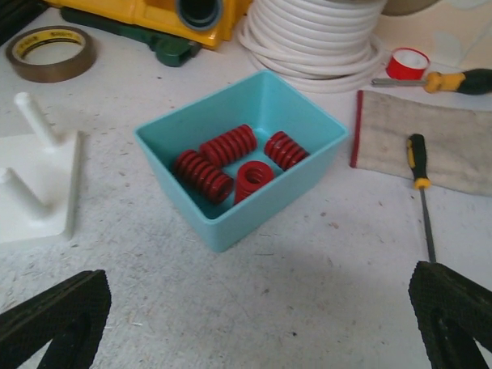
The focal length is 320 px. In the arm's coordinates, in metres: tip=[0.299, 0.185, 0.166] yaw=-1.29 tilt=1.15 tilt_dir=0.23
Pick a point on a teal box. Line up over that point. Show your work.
Teal box: at (261, 101)
Spot straight below the gripper: (234, 362)
Offset right in the picture ≈ 0.017 m
Offset up in the picture ≈ 0.228 m
Picture right, in the arm's axes = (cos(yaw), sin(yaw)) = (cos(-1.29), sin(-1.29)) = (0.277, -0.961)
Picture up, in the arm's axes = (-sin(yaw), cos(yaw)) = (0.961, 0.277)
Move = offset right × picture right + offset up × picture up = 0.017 × (0.277, -0.961) + 0.228 × (0.961, 0.277) = (0.224, 0.047) m
Goal = tip + move = (0.299, 0.185) + (0.224, 0.047) = (0.523, 0.232) m
Length of the move = √(0.224² + 0.047²) = 0.229 m
Lined up before moving (within 0.02 m)? 0.229 ≥ 0.02, so no
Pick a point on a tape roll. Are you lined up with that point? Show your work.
Tape roll: at (60, 71)
Spot straight below the gripper: (234, 362)
Offset right in the picture ≈ -0.221 m
Offset up in the picture ≈ 0.292 m
Picture right, in the arm's axes = (cos(yaw), sin(yaw)) = (cos(-1.29), sin(-1.29)) = (0.277, -0.961)
Picture up, in the arm's axes = (-sin(yaw), cos(yaw)) = (0.961, 0.277)
Move = offset right × picture right + offset up × picture up = -0.221 × (0.277, -0.961) + 0.292 × (0.961, 0.277) = (0.219, 0.293) m
Goal = tip + move = (0.299, 0.185) + (0.219, 0.293) = (0.518, 0.478) m
Length of the move = √(0.219² + 0.293²) = 0.366 m
Lined up (within 0.02 m)? 0.366 ≥ 0.02, so no
